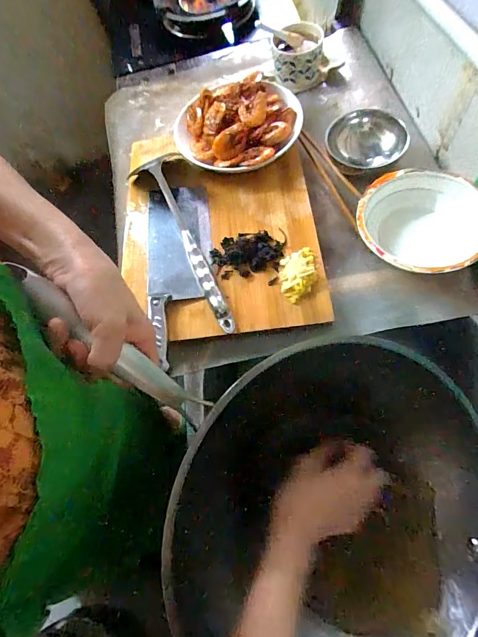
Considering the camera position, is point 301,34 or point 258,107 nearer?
point 258,107

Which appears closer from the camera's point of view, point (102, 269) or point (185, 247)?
point (102, 269)

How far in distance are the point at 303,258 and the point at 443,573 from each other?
37.9 cm

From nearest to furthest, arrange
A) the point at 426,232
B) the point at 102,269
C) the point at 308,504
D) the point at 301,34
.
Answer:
1. the point at 102,269
2. the point at 308,504
3. the point at 426,232
4. the point at 301,34

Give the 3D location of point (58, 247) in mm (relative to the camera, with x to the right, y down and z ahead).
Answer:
(-143, -59, 276)

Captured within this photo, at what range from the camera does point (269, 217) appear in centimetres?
50.7

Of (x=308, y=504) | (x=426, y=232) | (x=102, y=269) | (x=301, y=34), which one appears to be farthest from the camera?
(x=301, y=34)

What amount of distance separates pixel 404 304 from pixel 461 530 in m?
0.255

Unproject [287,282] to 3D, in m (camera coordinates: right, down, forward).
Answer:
(0.062, -0.052, 0.462)

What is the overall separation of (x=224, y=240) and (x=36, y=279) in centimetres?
27.1

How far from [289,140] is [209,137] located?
0.411 feet

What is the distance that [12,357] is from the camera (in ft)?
0.716

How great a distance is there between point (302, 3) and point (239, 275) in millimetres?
918

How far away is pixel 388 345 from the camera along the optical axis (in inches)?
14.80

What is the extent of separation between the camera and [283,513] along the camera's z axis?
1.200 feet

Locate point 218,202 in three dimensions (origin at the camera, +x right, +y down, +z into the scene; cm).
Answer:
(-3.2, -18.3, 52.7)

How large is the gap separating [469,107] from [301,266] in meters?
0.296

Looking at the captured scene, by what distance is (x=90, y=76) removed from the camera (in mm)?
658

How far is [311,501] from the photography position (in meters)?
0.381

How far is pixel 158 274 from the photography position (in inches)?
19.16

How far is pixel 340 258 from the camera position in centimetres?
50.2

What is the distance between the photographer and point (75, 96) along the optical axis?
68.2 cm

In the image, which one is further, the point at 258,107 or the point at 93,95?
the point at 93,95
